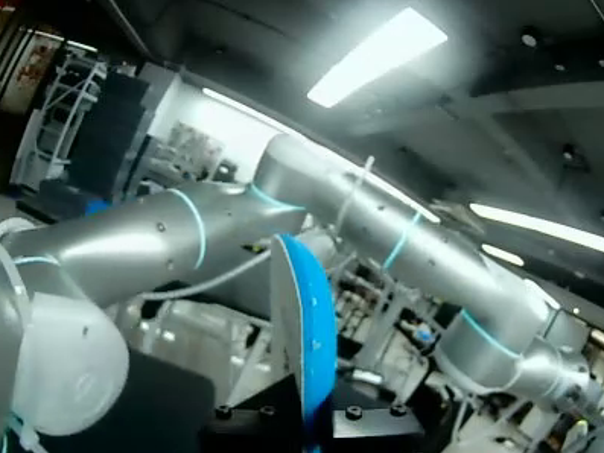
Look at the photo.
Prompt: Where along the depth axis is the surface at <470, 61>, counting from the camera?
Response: 239cm

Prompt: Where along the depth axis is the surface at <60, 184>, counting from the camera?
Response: 128cm

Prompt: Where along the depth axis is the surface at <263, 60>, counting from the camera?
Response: 446cm

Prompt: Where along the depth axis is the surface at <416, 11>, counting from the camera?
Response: 133cm

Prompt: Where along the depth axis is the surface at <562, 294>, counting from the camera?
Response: 517cm

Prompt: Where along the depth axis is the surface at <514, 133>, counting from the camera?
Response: 302cm

